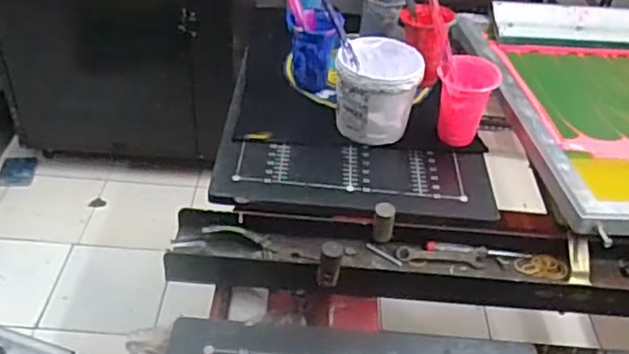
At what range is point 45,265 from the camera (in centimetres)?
170.1

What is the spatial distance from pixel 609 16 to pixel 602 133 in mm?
390

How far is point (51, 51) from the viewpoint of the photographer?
69.98 inches

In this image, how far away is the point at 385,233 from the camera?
0.756 meters

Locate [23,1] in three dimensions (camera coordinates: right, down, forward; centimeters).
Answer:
(-77.6, -46.8, 167.1)

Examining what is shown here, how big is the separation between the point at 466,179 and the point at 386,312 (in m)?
0.878

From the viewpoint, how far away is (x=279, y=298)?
32.18 inches

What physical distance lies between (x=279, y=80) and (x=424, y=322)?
918mm

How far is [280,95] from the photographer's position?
1001 mm

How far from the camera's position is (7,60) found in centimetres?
173.9

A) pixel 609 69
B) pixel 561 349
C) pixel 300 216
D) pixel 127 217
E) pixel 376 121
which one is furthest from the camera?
pixel 127 217

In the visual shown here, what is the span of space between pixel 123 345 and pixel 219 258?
2.933 ft

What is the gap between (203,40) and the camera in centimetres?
167.5

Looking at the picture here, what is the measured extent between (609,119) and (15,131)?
1.616 m

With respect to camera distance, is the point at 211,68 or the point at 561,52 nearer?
the point at 561,52

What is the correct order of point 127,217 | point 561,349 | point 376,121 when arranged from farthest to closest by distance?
point 127,217, point 561,349, point 376,121

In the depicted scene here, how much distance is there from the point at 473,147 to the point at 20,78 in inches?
54.56

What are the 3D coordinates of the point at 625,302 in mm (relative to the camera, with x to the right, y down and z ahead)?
(366, 148, 736)

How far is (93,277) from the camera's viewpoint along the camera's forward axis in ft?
5.594

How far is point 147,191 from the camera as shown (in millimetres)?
1919

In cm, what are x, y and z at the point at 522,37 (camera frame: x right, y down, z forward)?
(39.0, -26.0, 117.2)

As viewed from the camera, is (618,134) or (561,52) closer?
(618,134)

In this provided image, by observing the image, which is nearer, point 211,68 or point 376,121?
point 376,121
